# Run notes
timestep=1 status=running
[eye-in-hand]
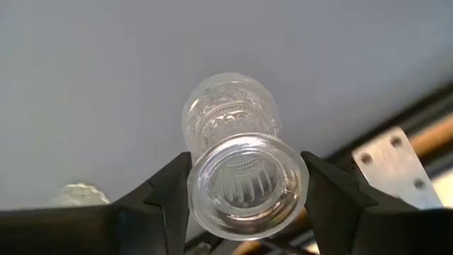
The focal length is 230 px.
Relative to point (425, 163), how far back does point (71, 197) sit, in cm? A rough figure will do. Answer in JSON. {"estimate_cm": 5}
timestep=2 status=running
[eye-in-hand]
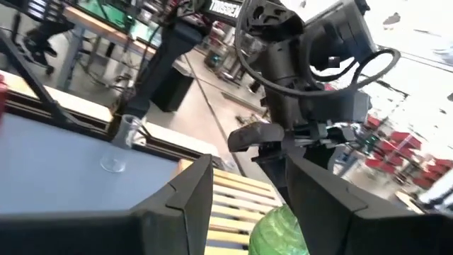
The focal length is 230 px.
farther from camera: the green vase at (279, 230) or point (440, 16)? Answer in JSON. {"estimate": "point (440, 16)"}
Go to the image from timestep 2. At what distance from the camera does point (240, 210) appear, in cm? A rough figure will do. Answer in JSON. {"estimate_cm": 43}
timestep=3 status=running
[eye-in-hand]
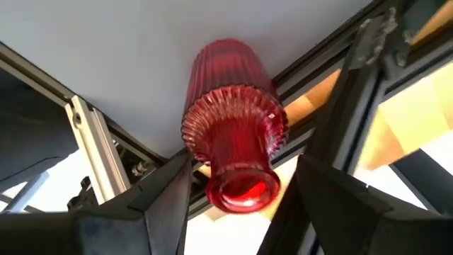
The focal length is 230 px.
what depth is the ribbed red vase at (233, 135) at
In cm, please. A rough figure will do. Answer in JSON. {"estimate_cm": 11}
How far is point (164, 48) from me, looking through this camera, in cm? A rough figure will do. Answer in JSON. {"estimate_cm": 18}
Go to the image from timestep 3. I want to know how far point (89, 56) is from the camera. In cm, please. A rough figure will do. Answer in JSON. {"estimate_cm": 18}
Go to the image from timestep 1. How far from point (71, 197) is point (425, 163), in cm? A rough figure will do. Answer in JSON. {"estimate_cm": 38}
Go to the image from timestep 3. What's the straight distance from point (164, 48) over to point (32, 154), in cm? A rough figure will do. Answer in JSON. {"estimate_cm": 54}
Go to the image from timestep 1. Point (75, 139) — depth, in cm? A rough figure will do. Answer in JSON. {"estimate_cm": 25}
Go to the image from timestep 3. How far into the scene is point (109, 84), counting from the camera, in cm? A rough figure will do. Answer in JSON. {"estimate_cm": 20}
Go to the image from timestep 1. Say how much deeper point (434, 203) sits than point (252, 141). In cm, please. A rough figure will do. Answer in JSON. {"estimate_cm": 14}
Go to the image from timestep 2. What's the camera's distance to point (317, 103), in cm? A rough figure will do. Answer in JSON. {"estimate_cm": 26}
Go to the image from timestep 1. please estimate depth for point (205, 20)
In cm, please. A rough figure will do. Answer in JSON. {"estimate_cm": 21}
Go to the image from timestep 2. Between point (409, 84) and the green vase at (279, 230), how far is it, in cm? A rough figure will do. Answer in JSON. {"estimate_cm": 455}
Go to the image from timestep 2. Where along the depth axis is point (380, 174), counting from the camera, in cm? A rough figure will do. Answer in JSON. {"estimate_cm": 388}
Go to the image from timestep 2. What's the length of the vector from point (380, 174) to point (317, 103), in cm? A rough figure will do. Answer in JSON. {"estimate_cm": 449}
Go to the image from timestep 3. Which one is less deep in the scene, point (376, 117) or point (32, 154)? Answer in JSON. {"estimate": "point (376, 117)"}
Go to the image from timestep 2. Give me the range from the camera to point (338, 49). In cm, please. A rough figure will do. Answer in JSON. {"estimate_cm": 25}
